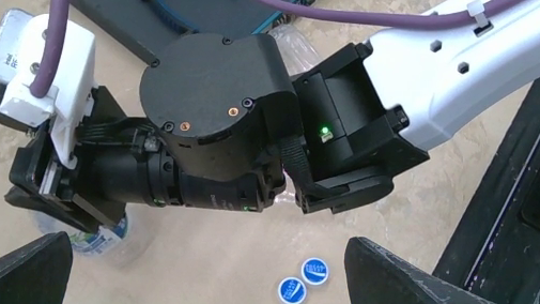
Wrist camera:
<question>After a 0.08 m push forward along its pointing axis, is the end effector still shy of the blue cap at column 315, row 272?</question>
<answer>Yes.</answer>
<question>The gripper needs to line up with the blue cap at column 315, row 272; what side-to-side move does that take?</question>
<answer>Right 0.100 m.</answer>
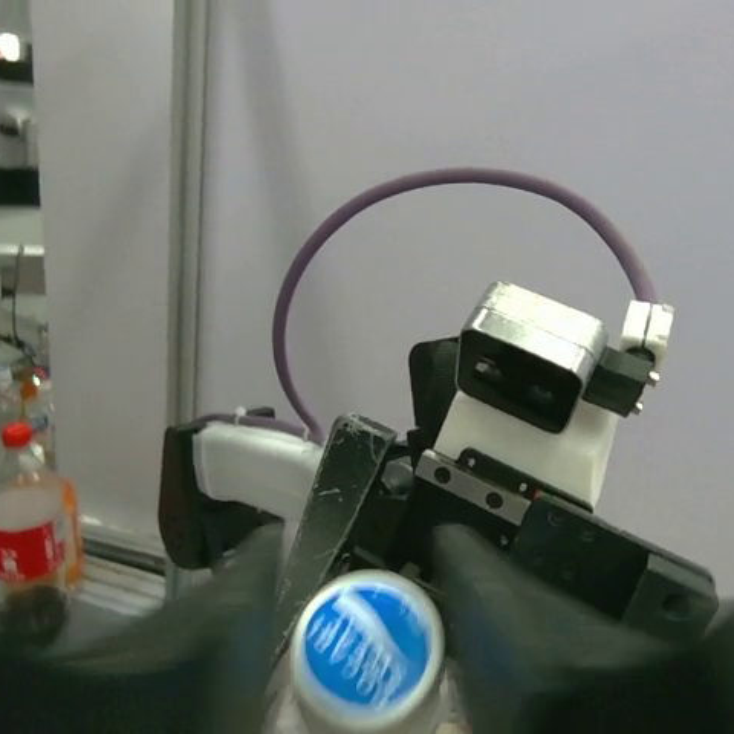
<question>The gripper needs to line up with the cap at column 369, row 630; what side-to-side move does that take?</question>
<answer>Right 0.001 m.</answer>
